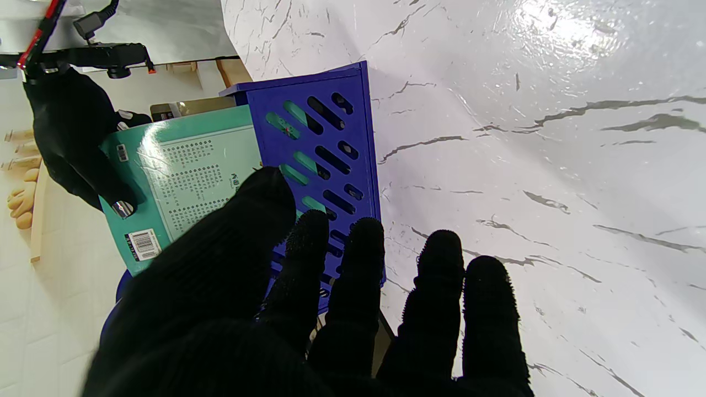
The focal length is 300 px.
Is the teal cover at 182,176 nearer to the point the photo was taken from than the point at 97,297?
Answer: yes
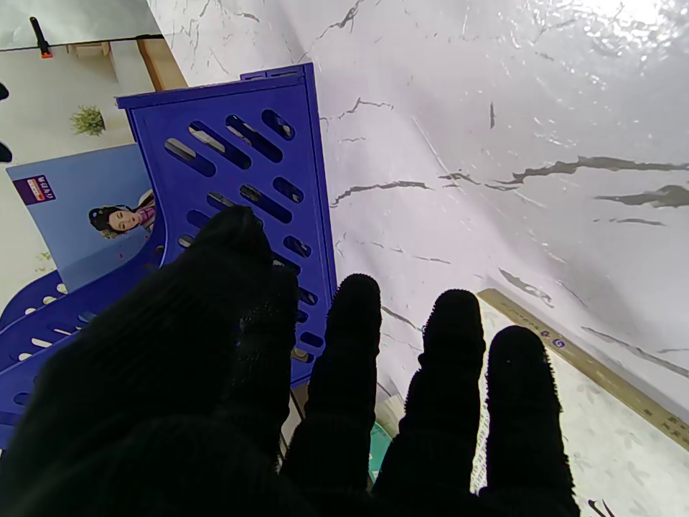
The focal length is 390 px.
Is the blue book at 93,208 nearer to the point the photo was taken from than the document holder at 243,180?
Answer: no
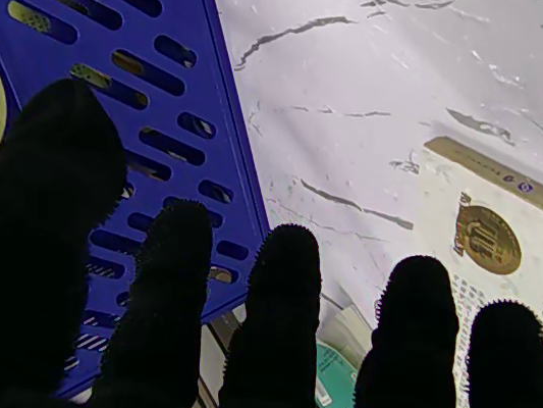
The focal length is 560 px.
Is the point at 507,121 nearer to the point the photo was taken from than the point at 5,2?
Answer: yes
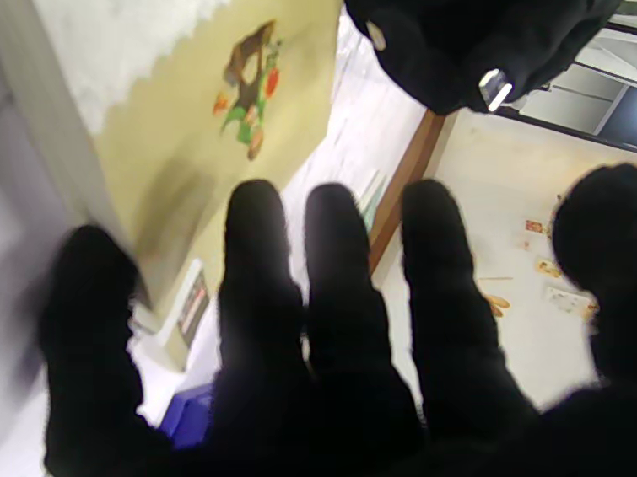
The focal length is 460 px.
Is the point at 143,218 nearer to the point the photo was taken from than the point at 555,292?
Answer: yes
